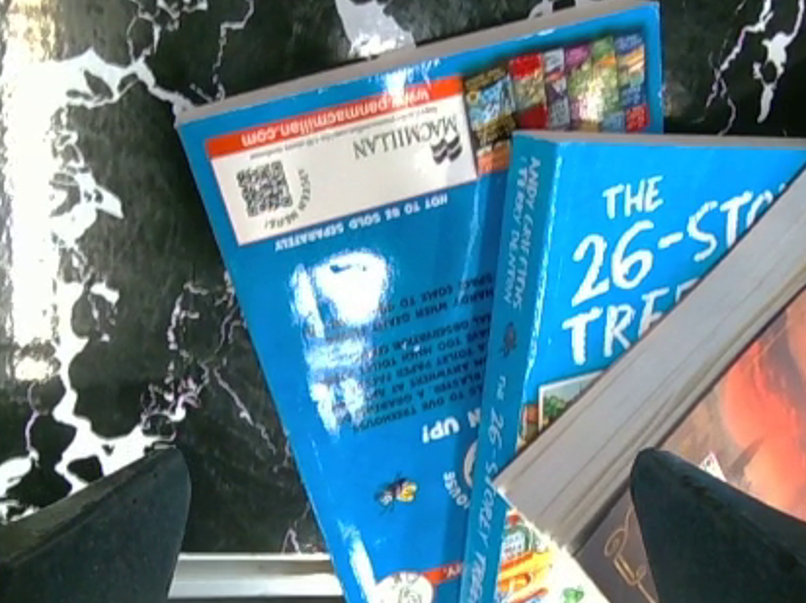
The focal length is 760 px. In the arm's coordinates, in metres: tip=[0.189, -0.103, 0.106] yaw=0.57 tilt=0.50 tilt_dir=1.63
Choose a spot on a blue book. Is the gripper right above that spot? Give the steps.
Blue book: pixel (615, 221)
Where the gripper would land: (349, 319)
Offset right in the image ≈ 0.065 m
Offset up in the image ≈ 0.033 m
Image right, in the arm's axes = (cos(yaw), sin(yaw)) = (cos(0.57), sin(0.57)) = (0.842, 0.540)
Image up, in the arm's axes = (-sin(yaw), cos(yaw)) = (-0.540, 0.842)
Move = offset right × image right + offset up × image up = 0.065 × (0.842, 0.540) + 0.033 × (-0.540, 0.842) = (0.037, 0.063) m
Target = tip + move = (0.189, -0.103) + (0.037, 0.063) = (0.226, -0.040) m
Distance to move = √(0.037² + 0.063²) = 0.073 m
Lined up (within 0.02 m)? 0.073 ≥ 0.02, so no
